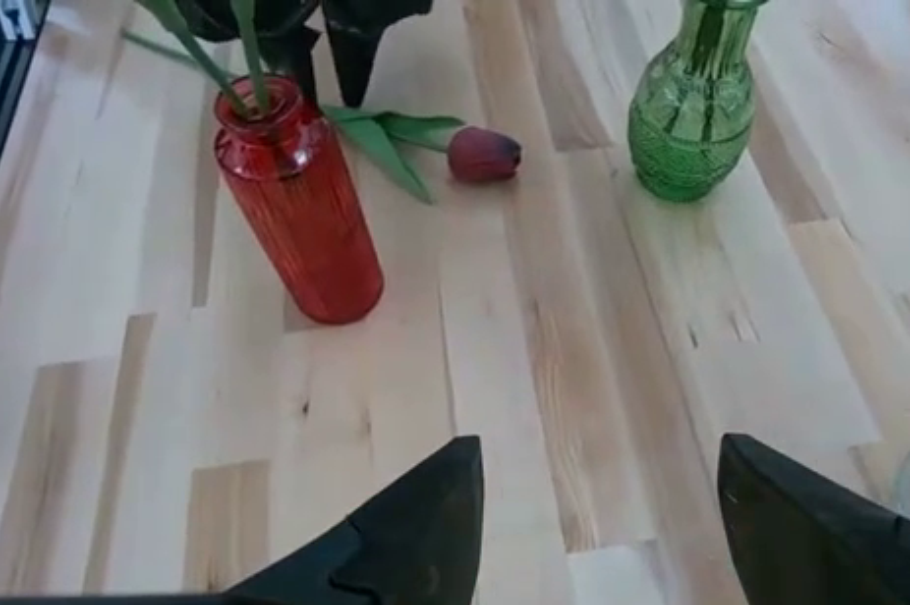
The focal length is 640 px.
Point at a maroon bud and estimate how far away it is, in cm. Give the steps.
Location: (484, 154)
Edge pixels: (449, 154), (519, 154)
Apparent span = 519 − 449 = 70 px
Physical span ≈ 4.5 cm
Distance from the camera = focal length × physical span / apparent span = 640 × 4.5 / 70 = 41.1 cm
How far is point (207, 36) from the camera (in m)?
0.317
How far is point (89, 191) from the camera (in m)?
0.410
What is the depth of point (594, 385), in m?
0.342
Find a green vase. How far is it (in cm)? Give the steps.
Location: (688, 124)
Edge pixels: (637, 92), (753, 104)
Apparent span = √((753 − 637)² + (104 − 92)²) = 117 px
Physical span ≈ 6.5 cm
Distance from the camera = focal length × physical span / apparent span = 640 × 6.5 / 117 = 35.6 cm
